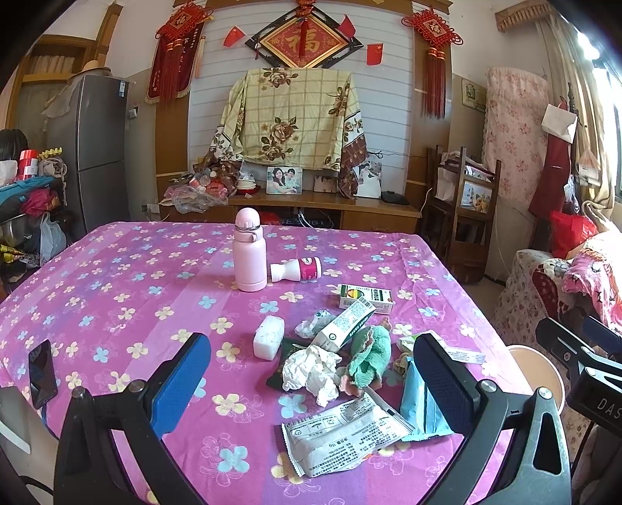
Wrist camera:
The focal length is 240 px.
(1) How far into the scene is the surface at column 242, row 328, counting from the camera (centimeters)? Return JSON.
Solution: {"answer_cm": 38.9}
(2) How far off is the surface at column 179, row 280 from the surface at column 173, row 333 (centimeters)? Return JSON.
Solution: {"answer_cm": 18.8}
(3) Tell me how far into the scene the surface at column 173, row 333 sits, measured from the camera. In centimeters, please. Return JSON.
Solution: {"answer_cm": 35.5}
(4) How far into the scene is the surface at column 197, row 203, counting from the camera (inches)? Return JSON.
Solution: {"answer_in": 54.4}
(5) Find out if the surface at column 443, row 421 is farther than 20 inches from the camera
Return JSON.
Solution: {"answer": false}
